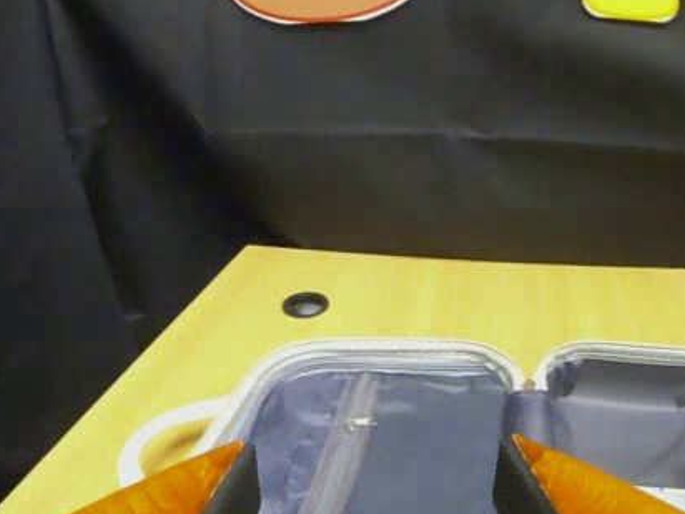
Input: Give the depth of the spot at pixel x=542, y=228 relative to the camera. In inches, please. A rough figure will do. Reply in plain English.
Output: Roughly 25 inches.
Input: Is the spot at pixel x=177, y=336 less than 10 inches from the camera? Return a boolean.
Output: false
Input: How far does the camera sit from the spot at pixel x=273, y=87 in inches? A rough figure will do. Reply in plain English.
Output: 25 inches or so.
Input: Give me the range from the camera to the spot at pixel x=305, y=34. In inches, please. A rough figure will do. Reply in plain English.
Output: It's roughly 24 inches from the lens.
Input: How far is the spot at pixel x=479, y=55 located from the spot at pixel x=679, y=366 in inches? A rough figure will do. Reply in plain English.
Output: Close to 17 inches.
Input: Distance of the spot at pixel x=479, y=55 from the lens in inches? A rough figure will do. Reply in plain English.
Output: The spot at pixel x=479, y=55 sits about 22 inches away.
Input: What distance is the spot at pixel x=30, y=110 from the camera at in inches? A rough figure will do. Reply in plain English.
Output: Looks like 26 inches.
